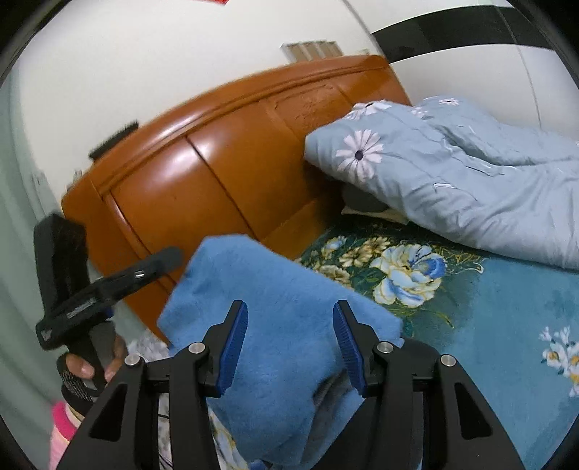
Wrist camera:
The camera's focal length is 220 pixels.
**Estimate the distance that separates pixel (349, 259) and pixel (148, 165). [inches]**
around 24.6 in

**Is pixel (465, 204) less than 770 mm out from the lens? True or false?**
true

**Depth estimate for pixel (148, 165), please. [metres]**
around 0.485 m

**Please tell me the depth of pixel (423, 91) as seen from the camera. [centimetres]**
around 105.4 cm

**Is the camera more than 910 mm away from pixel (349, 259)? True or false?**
false

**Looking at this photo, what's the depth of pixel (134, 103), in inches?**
around 18.4 in

